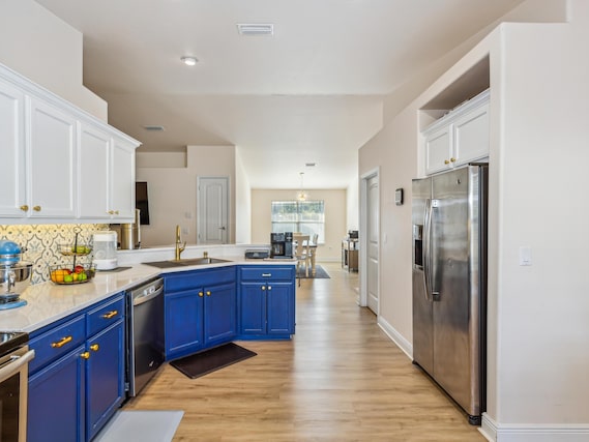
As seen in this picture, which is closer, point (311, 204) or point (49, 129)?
point (49, 129)

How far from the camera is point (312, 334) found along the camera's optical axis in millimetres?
3652

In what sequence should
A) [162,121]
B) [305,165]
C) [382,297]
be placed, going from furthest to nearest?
[305,165], [162,121], [382,297]

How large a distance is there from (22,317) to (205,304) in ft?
5.70

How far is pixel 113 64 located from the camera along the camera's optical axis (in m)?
3.13

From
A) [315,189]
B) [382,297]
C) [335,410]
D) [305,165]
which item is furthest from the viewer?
[315,189]

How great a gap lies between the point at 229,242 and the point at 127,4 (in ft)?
14.2

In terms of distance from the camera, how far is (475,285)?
210 centimetres

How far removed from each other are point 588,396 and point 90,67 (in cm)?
503

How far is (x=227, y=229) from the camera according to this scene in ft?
19.8

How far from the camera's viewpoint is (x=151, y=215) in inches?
230

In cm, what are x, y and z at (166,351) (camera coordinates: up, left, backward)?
(-121, 120, -277)

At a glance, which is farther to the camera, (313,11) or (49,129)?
(313,11)

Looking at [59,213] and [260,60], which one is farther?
[260,60]

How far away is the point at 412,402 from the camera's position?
2.35 metres

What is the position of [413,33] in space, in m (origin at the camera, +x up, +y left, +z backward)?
(1.63, -1.03, -2.70)

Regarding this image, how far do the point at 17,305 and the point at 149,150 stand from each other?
5096 millimetres

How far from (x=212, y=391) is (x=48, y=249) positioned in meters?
1.68

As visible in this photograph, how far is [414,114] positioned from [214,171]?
13.3 ft

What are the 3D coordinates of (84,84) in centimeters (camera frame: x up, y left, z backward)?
(169, 261, -362)

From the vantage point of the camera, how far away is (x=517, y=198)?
6.36 ft

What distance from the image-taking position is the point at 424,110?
2.96 meters

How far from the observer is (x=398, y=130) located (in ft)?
11.3
